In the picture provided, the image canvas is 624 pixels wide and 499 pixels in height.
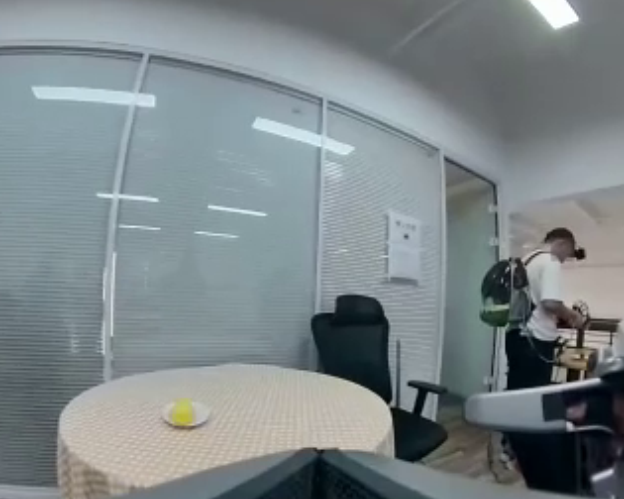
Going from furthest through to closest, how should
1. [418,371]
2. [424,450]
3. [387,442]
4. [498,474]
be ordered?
1. [418,371]
2. [498,474]
3. [424,450]
4. [387,442]

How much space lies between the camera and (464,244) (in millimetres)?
2567

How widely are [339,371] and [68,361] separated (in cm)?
133.5

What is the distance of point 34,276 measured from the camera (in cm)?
105.3

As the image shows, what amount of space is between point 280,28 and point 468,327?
9.114 ft

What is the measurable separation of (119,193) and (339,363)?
139.1 centimetres

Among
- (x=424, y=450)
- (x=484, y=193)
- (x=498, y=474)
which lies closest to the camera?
(x=424, y=450)

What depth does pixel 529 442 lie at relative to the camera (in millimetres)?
165

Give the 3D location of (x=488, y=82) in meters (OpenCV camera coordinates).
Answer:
(1.869, -1.867, 2.870)

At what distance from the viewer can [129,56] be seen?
4.532 feet

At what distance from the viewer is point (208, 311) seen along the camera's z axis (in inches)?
55.39

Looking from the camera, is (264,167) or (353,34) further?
(353,34)

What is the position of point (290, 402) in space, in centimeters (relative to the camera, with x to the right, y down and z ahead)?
(-6.7, 47.0, 83.6)

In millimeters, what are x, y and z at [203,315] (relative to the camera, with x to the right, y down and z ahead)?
(-537, 316, 1391)

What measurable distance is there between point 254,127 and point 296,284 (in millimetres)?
912

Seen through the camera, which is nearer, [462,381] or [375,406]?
[375,406]

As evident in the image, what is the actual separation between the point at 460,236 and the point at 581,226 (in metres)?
1.109

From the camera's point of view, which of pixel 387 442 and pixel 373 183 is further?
pixel 373 183

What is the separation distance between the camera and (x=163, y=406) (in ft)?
2.369

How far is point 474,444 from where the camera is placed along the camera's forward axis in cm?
176.3

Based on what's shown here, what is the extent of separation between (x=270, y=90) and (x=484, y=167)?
2086 mm

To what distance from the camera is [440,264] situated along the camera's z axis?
7.246ft

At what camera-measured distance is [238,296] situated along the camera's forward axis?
1.489 metres
